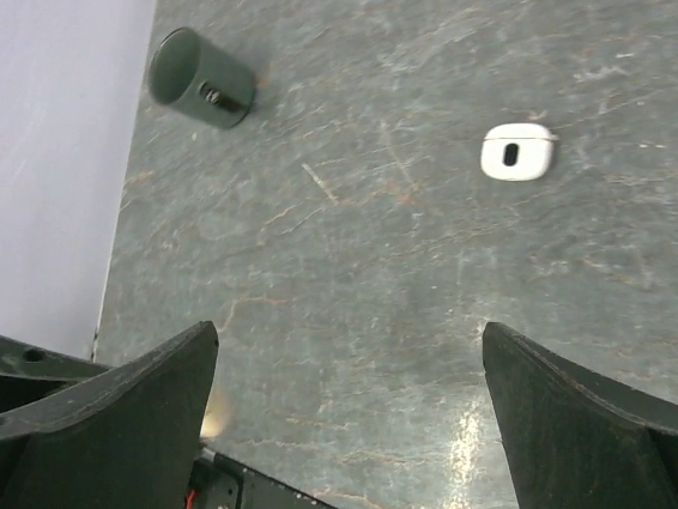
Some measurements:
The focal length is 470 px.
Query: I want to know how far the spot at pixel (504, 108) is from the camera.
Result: ~39.7 centimeters
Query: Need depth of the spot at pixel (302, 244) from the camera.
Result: ~50.0 centimeters
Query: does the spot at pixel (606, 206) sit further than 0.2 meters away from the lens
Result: Yes
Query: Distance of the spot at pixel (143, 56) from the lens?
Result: ~76.5 centimeters
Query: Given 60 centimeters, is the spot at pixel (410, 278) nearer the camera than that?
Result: Yes
